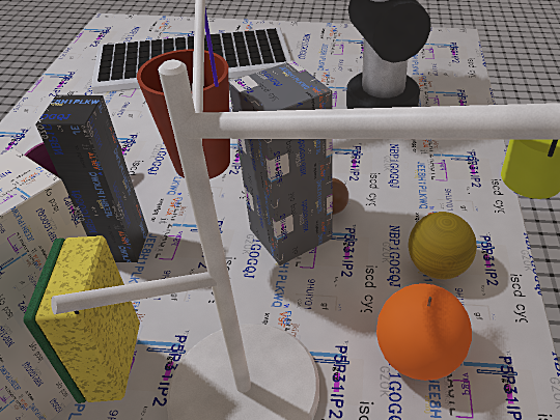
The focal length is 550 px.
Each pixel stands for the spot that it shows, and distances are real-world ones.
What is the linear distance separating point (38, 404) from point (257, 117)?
13.53 inches

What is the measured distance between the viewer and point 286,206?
0.537 m

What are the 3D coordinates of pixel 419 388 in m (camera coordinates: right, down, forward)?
(0.123, 0.157, 0.478)

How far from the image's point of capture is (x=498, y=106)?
0.638 ft

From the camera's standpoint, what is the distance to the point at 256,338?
51.2 cm

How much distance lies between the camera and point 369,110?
22.4cm

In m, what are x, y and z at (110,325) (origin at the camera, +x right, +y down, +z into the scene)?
(-0.109, 0.074, 0.374)

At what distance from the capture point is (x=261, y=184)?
1.738ft

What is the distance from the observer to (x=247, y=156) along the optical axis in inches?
20.98

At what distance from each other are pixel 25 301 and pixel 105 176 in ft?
0.477

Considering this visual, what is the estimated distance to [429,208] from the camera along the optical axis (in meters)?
0.633

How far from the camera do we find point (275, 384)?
0.478m

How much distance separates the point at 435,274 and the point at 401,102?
11.50 inches

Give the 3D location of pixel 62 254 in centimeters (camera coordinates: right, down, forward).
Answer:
(-13.4, 2.7, 36.1)

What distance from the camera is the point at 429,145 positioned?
717mm

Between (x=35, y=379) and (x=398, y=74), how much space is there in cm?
53.6

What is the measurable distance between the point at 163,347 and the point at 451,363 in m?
0.263
